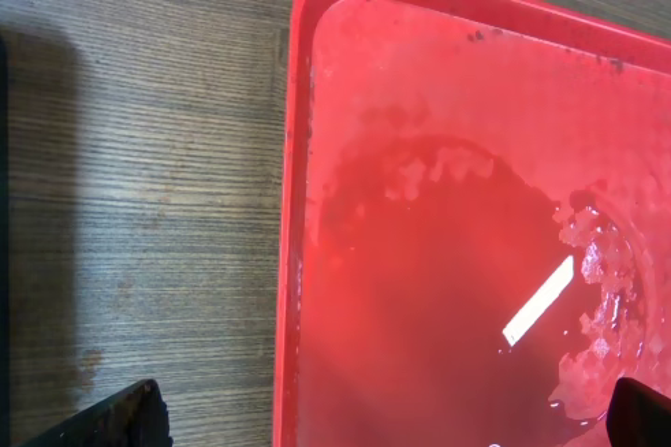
The estimated depth of the red tray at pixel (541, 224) from the camera is 27.8cm.
The horizontal offset in the image from the tool tip to the red tray is 9.6cm right.
